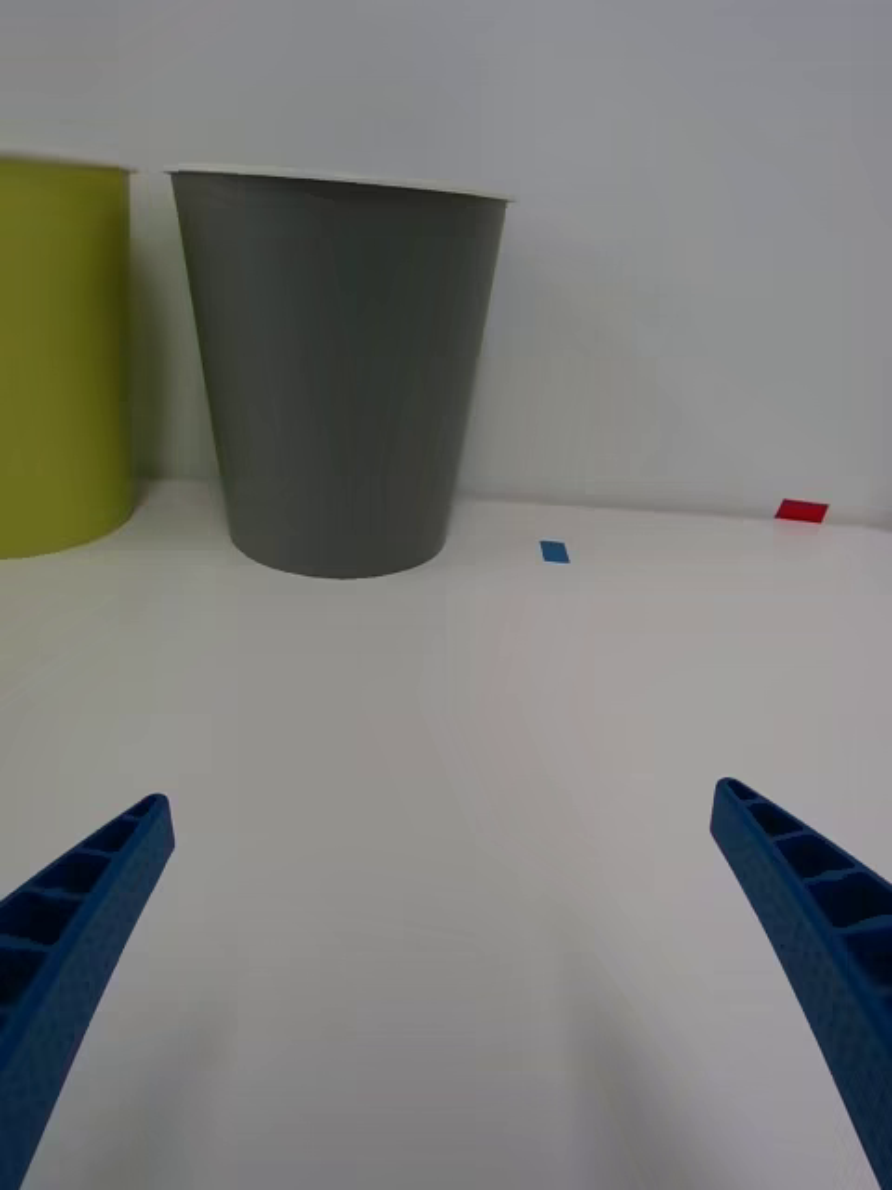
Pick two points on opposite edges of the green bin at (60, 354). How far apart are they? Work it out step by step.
True span: about 22.7 cm
Opposite edges: (68, 162), (68, 549)
Apparent span = 549 - 162 = 387 px
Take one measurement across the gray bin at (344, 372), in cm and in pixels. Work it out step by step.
True span: about 22.5 cm
Opposite edges: (302, 572), (339, 180)
Apparent span = sqrt((339 - 302)^2 + (572 - 180)^2) = 394 px
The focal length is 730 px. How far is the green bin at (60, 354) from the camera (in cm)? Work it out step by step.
Depth = focal length * true span / apparent span = 730 * 22.7 / 387 = 42.8 cm
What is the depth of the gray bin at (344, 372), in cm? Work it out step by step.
Depth = focal length * true span / apparent span = 730 * 22.5 / 394 = 41.7 cm
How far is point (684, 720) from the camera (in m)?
0.367
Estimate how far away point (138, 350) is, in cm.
56.8
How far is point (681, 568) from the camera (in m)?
0.536
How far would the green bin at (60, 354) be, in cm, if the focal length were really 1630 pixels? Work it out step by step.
Depth = focal length * true span / apparent span = 1630 * 22.7 / 387 = 95.6 cm
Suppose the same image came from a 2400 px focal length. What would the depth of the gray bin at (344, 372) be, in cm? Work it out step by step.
Depth = focal length * true span / apparent span = 2400 * 22.5 / 394 = 137.1 cm
